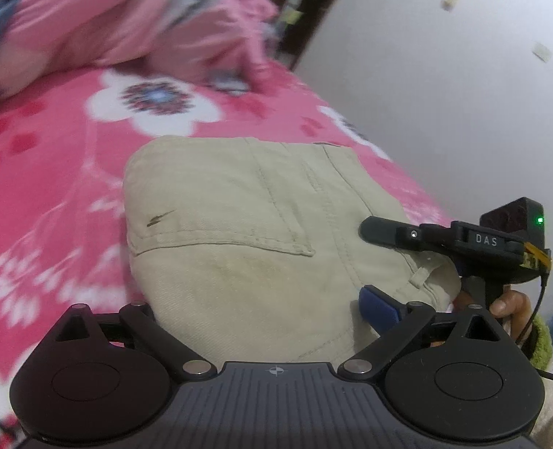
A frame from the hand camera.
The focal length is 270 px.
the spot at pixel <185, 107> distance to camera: 16.6 in
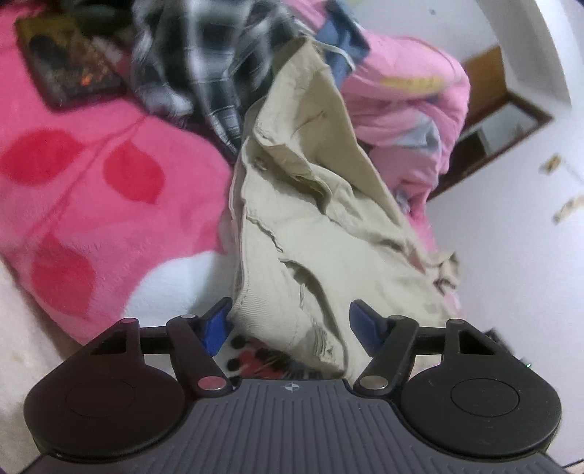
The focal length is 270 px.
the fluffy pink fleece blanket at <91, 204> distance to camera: 5.0 in
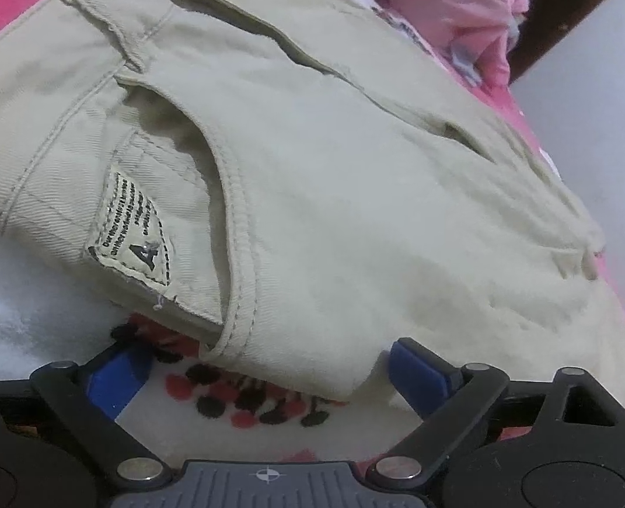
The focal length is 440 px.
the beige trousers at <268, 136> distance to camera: 7.3 in
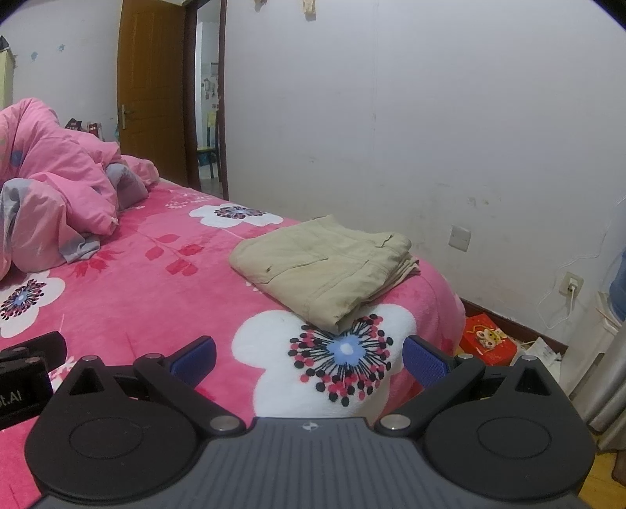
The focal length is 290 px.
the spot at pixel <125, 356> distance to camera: 11.6 in
